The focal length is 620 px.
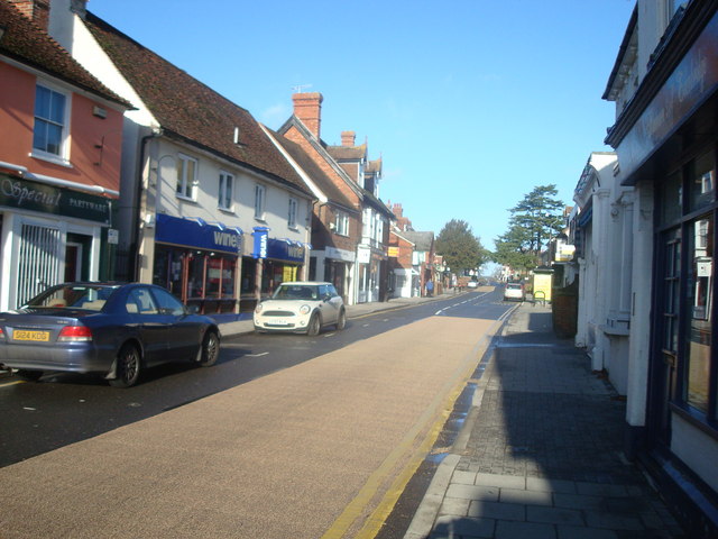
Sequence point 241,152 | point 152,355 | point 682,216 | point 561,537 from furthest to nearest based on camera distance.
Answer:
point 241,152
point 152,355
point 682,216
point 561,537

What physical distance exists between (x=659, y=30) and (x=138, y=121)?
14.6 meters

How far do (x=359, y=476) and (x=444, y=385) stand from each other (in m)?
5.12

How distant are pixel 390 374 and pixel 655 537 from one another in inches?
285

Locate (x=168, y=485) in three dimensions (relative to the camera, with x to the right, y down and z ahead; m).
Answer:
(-1.52, 1.72, 4.93)

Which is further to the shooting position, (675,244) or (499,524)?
(675,244)

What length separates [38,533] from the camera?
3.92 m

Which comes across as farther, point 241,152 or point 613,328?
point 241,152

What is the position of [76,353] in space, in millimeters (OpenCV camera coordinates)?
(-3673, 1088, 8031)

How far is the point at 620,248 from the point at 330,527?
851 centimetres

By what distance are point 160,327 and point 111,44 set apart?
12814 millimetres

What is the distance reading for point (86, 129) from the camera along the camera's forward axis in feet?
48.3

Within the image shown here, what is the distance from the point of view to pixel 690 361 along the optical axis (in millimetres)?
4711

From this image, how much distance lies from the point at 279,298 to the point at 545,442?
12.9 metres

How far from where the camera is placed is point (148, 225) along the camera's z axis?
16.9 meters

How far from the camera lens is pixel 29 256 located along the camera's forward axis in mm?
13031

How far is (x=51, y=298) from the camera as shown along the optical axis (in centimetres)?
905

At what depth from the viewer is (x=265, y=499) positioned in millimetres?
4723

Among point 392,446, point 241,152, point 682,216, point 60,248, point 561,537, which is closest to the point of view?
point 561,537

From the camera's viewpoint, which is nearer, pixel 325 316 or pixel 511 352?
pixel 511 352

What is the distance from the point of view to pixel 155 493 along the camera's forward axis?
186 inches

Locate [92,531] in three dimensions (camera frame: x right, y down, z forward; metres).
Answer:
(-1.72, 1.69, 3.99)

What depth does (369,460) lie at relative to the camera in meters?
5.93
